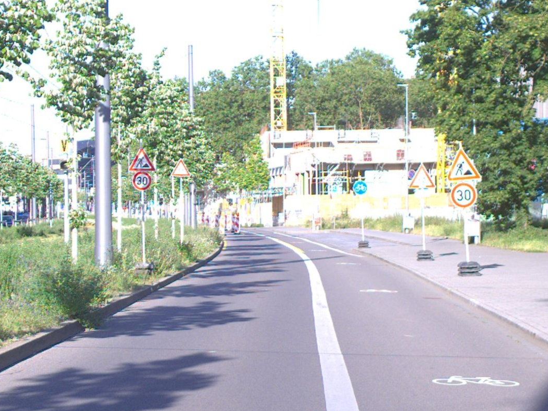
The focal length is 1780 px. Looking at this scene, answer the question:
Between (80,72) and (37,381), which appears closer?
(37,381)

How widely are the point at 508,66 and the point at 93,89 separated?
40.7 m

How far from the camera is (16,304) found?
2084 cm

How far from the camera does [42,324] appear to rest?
20.5 metres

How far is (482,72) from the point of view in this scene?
241ft

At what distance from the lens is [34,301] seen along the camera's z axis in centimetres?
2156

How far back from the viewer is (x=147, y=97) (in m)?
42.7

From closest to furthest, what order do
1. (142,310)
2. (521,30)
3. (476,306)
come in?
1. (142,310)
2. (476,306)
3. (521,30)

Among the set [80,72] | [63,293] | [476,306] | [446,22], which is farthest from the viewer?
[446,22]

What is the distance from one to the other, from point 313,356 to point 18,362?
3657 mm

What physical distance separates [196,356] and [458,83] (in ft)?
195

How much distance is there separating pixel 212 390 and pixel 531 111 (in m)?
58.3

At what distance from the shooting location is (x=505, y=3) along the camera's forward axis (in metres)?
69.2

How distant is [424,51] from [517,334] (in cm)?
5594

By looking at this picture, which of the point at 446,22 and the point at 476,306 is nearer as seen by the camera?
the point at 476,306

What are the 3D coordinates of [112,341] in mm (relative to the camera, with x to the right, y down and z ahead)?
(-1854, 1560, 20457)

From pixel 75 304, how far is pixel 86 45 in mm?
11027

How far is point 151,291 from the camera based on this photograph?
1196 inches

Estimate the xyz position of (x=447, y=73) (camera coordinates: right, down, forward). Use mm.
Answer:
(7502, -5673, 77626)

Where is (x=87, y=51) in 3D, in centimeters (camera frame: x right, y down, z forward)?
(-338, -277, 3221)

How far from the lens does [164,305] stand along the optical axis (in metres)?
27.8

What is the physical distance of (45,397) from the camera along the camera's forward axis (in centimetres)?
1430

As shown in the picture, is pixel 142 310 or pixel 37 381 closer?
pixel 37 381
